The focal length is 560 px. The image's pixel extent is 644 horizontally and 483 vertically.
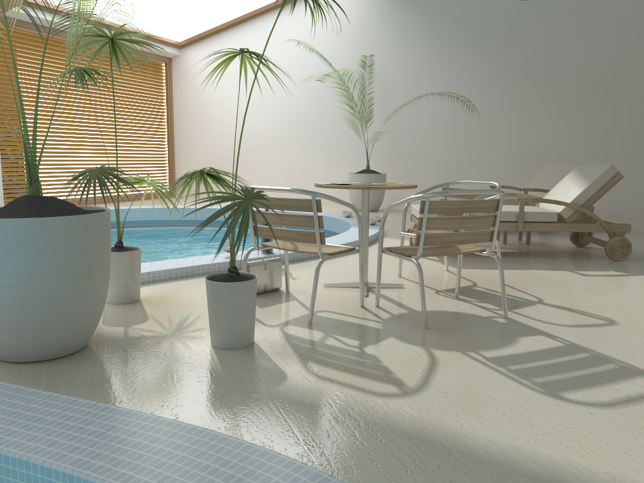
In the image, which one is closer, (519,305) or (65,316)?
(65,316)

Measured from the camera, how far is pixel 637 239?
251 inches

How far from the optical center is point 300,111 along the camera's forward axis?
431 inches

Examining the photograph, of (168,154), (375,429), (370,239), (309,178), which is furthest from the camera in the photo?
(168,154)

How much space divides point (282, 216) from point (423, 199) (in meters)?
7.34

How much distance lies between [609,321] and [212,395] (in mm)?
2266

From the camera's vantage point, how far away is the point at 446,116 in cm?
981

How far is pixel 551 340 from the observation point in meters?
2.79

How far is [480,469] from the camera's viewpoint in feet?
5.32

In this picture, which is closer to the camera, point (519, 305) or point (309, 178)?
point (519, 305)

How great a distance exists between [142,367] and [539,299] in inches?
98.3

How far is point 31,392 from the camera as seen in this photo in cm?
193

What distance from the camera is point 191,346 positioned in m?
2.66

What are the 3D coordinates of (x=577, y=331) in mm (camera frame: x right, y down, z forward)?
(1347, 473, 2945)

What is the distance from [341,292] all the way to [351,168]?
7.13m

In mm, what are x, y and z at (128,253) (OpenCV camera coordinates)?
(-1167, 74, 3367)

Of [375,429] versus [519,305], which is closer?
[375,429]

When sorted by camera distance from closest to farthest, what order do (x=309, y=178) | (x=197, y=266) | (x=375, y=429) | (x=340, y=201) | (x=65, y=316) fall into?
(x=375, y=429) < (x=65, y=316) < (x=340, y=201) < (x=197, y=266) < (x=309, y=178)

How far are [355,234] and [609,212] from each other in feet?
17.0

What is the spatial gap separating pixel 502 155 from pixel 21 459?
359 inches

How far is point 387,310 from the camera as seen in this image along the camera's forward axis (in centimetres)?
332

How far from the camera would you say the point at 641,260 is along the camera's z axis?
508cm

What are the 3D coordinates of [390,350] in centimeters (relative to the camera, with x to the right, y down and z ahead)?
(32, 51, 262)
